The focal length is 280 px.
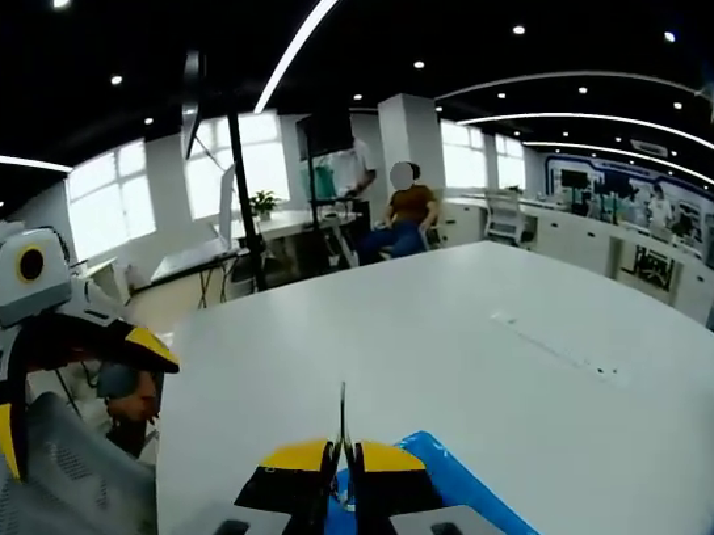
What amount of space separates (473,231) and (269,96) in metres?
3.060

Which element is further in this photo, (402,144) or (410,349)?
(402,144)

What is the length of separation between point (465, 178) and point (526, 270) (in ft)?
15.924

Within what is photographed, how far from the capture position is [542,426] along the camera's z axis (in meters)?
0.226

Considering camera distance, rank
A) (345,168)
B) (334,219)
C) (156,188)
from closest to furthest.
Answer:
(334,219)
(345,168)
(156,188)

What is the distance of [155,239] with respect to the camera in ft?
11.101

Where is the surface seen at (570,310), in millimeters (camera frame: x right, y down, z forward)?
(473, 73, 476)

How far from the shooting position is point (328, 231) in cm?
243.3

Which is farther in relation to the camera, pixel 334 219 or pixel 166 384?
pixel 334 219

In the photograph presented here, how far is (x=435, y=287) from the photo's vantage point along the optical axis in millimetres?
641

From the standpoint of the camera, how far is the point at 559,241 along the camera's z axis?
1997 millimetres

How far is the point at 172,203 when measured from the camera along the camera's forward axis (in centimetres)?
341.7

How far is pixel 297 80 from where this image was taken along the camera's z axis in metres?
3.138

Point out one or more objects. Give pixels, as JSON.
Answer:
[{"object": "container", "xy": [478, 505]}, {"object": "tweezers", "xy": [341, 424]}]

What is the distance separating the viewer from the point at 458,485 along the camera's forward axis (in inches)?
6.08

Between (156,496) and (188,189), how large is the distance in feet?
14.086

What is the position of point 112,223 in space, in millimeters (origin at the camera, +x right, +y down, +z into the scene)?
(-3660, -847, 2966)

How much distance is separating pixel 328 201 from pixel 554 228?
6.453 feet
